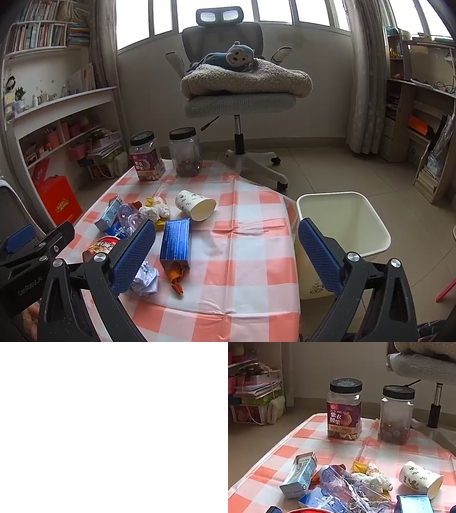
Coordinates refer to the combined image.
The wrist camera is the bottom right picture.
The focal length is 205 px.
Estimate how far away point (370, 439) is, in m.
0.628
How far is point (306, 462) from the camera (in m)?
0.453
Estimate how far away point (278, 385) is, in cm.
133.2
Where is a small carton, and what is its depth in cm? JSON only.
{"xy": [299, 476], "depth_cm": 39.3}
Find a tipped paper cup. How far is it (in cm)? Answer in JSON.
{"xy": [420, 479], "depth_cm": 40.1}
